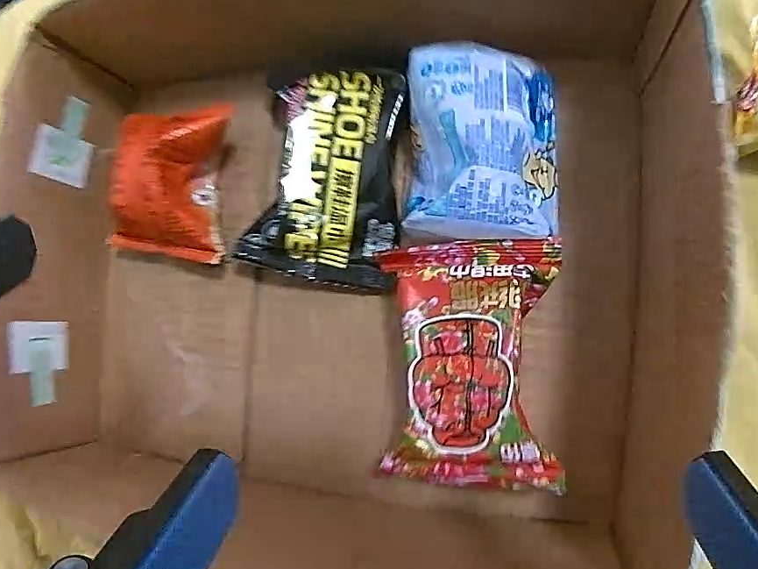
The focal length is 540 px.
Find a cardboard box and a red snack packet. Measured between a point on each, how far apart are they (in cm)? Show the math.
Cardboard box: at (168, 360), depth ~ 26.9 cm
Red snack packet: at (465, 296), depth ~ 23.4 cm
Offset across the image ~ 16.9 cm
Depth offset = 26.9 - 23.4 = 3.5 cm
Distance = sqrt(offset across the image**2 + depth offset**2) = sqrt(16.9**2 + 3.5**2) = 17.3 cm
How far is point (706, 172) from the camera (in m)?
0.16
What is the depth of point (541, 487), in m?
0.23
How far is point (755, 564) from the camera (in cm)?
7.3
